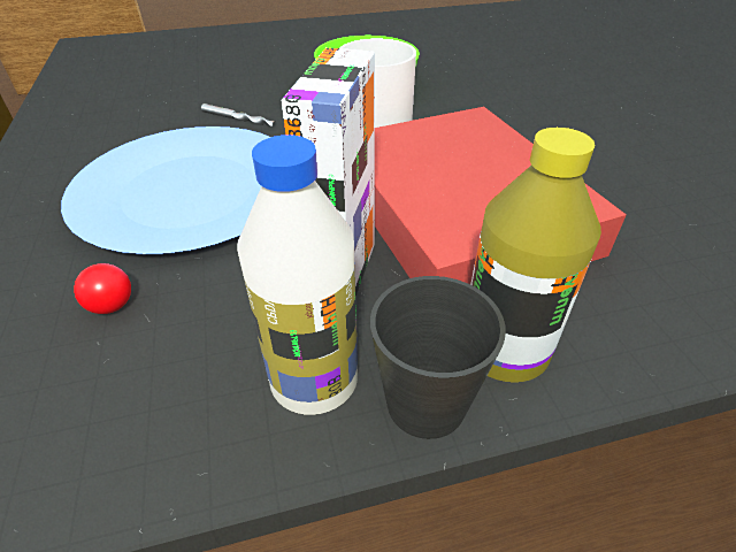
[request] Find the distance between the ball near (x=102, y=289) and the camera.
A: 85.6 centimeters
B: 56.7 centimeters
C: 37.5 centimeters
[reply] C
[request] Between the plate near (x=166, y=191) and the point at (x=61, y=534), what's the distance?
A: 72.9 centimeters
B: 33.8 centimeters
[reply] B
[request] Would the plate near (x=166, y=191) be farther from the viewpoint than the bottle near (x=300, y=280)?
A: Yes
B: No
[reply] A
[request] I want to know how far the point at (x=362, y=71) is from the camera.
A: 31.8 centimeters
B: 18.3 centimeters
C: 10.6 centimeters
[reply] A
[request] How far away does the point at (x=110, y=278) sit from the point where this was shot?
A: 54.1 centimeters
B: 38.0 centimeters
C: 76.9 centimeters
[reply] B
